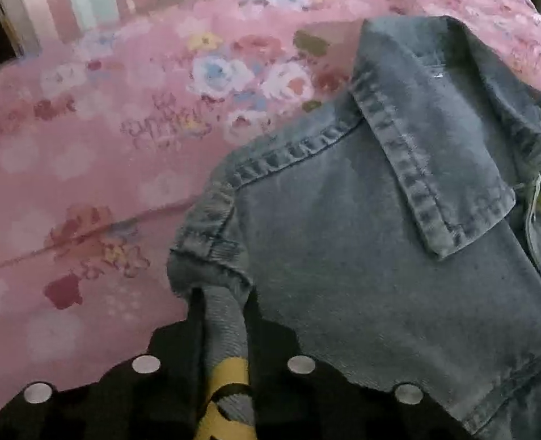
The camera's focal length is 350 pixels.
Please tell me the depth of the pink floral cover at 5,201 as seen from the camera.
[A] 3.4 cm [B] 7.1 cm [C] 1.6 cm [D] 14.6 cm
D

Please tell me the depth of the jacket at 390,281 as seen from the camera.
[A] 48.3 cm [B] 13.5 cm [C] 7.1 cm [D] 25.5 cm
B

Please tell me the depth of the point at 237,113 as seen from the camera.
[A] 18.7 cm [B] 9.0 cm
A

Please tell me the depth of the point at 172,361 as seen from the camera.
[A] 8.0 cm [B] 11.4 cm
A

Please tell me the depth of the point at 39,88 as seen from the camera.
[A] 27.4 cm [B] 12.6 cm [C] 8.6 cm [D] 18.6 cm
D

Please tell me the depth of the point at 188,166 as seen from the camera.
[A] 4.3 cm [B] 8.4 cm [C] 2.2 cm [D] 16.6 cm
D

